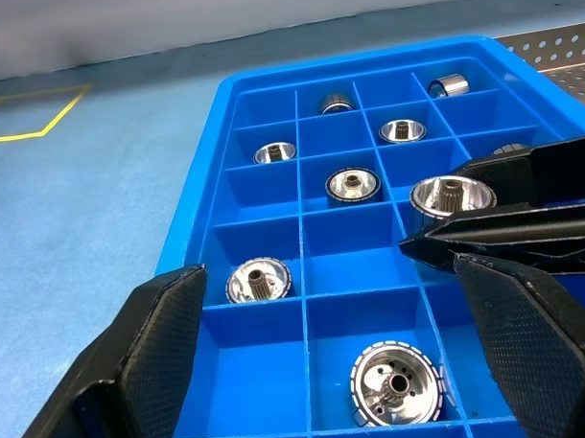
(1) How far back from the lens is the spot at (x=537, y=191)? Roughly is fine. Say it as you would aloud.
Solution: one hundred sixty-four millimetres
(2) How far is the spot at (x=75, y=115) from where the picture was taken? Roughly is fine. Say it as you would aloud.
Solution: four hundred sixty-seven millimetres
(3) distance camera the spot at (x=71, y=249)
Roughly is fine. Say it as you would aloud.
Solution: two hundred eighty-three millimetres
